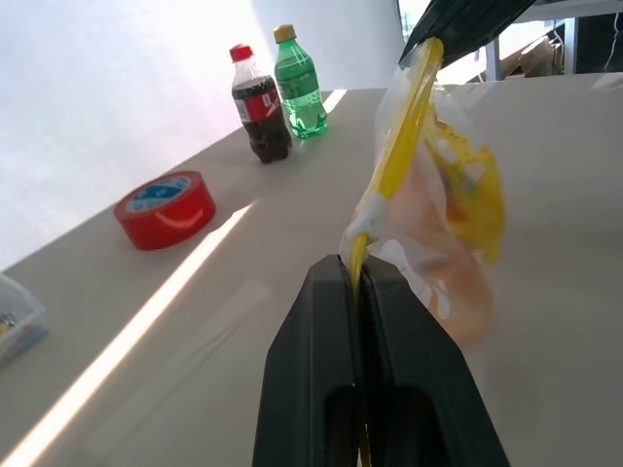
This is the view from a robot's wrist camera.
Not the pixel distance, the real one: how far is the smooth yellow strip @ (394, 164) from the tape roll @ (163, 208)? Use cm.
Approximately 38.4 cm.
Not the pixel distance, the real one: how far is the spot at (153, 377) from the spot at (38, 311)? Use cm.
Approximately 16.2 cm.
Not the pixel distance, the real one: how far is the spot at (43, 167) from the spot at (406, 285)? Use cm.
Approximately 82.2 cm.
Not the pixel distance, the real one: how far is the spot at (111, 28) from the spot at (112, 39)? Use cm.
Approximately 1.9 cm.
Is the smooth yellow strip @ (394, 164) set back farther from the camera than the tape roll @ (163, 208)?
No.
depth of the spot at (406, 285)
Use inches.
Approximately 3.0 in.
